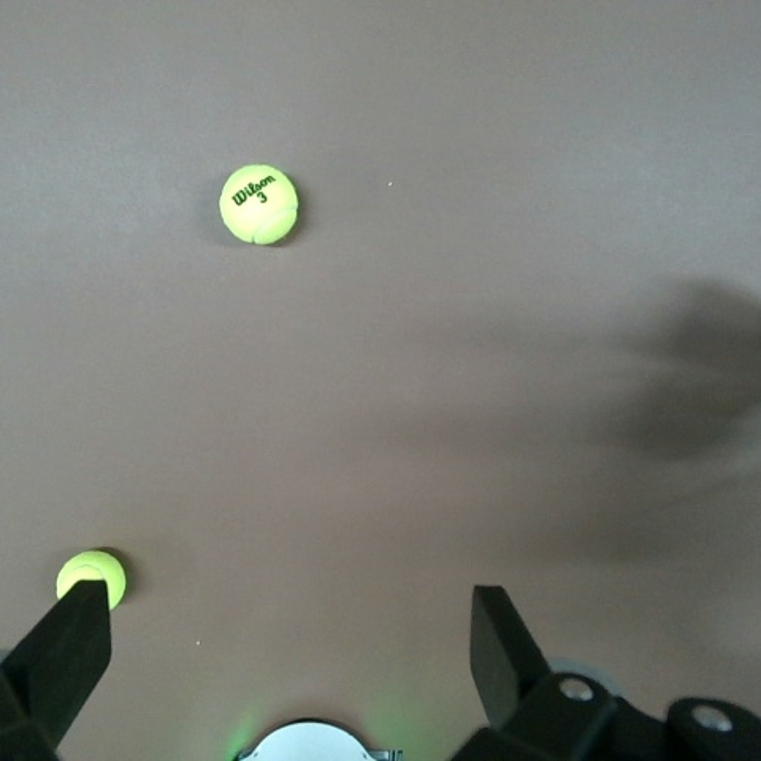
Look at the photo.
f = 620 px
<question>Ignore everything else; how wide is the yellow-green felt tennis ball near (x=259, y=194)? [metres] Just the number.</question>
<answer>0.068</answer>
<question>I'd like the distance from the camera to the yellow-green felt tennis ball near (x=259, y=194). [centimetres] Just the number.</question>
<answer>52.4</answer>
